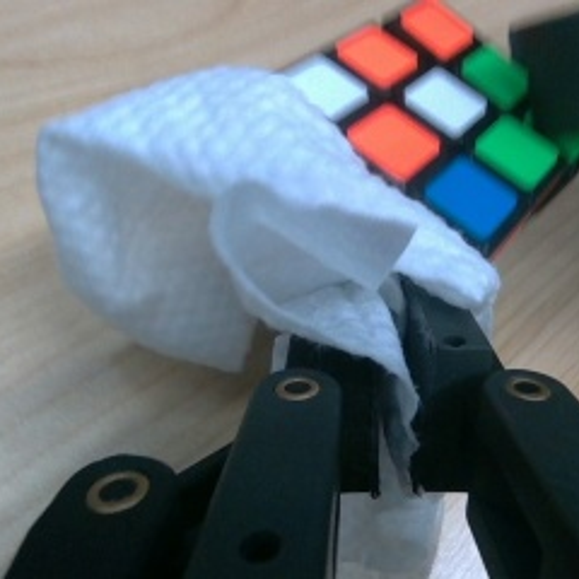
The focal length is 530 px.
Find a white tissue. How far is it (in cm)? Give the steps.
Pixel: (227, 223)
Endpoints: (94, 109), (417, 400)
Apparent span = √((417 - 94)² + (400 - 109)²) = 435 px
Physical span ≈ 6.5 cm
Depth = focal length × physical span / apparent span = 530 × 6.5 / 435 = 7.9 cm
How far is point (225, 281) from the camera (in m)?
0.085
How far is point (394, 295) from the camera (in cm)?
8.7
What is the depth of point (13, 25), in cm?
17.1
